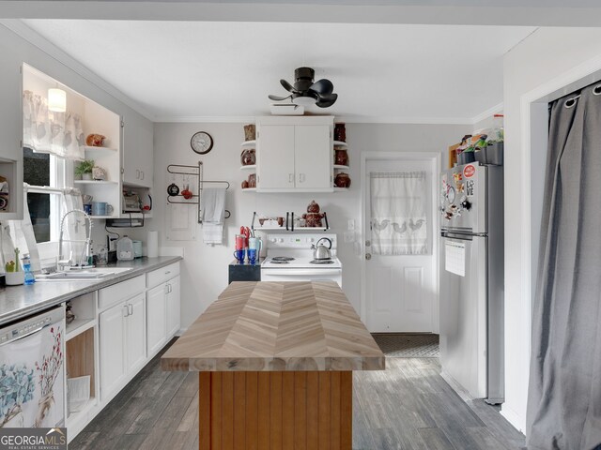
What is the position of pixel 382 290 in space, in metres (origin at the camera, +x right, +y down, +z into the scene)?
(0.93, 0.74, 4.38)

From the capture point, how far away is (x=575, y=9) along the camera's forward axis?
55.2 inches

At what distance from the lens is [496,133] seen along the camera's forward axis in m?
2.85

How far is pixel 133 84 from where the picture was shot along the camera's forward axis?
10.6 ft

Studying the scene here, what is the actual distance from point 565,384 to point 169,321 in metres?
3.30

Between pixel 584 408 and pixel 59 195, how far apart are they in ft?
12.3

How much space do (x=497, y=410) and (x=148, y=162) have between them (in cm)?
380

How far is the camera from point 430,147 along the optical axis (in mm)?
4320

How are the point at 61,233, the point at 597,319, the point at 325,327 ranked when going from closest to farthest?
the point at 325,327 < the point at 597,319 < the point at 61,233

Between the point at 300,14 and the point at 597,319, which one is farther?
the point at 597,319

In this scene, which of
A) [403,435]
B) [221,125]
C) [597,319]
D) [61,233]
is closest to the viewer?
[597,319]

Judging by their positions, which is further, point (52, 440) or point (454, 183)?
point (454, 183)

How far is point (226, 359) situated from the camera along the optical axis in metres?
1.14

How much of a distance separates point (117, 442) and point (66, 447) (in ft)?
1.07

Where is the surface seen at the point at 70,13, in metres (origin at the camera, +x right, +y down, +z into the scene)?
(-0.84, -0.78, 1.42)

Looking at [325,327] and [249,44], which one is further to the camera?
[249,44]

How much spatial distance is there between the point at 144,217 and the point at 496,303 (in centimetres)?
331

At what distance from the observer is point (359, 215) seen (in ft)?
14.1

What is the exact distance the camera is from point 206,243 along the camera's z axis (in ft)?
13.9

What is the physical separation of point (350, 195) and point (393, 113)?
0.98m

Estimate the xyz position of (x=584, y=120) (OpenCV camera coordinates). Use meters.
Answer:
(1.44, -0.53, 1.97)

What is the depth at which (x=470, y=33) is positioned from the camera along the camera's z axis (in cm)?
234

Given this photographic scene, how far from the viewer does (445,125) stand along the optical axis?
431 centimetres
